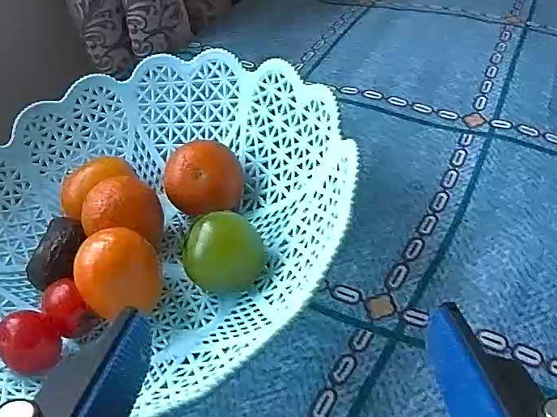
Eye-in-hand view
- Determine whether the green tomato seen at (223, 257) is narrower than 48 mm.
- yes
- Give the depth of the green tomato seen at (223, 257) relative to the camera.
- about 198 mm
